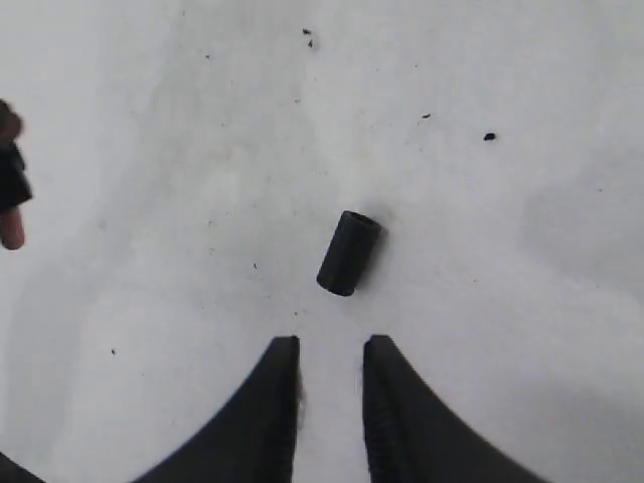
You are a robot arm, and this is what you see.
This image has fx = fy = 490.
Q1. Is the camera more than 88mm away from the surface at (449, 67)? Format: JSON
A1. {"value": true}

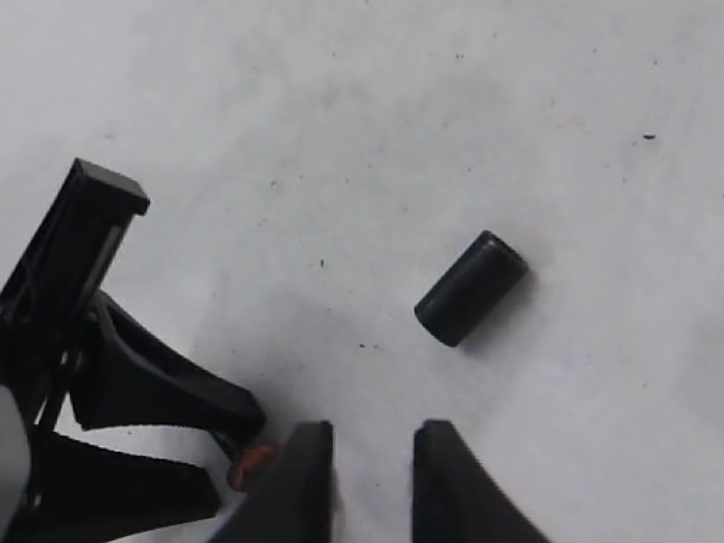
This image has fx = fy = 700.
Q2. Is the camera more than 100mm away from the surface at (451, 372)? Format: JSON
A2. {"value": true}

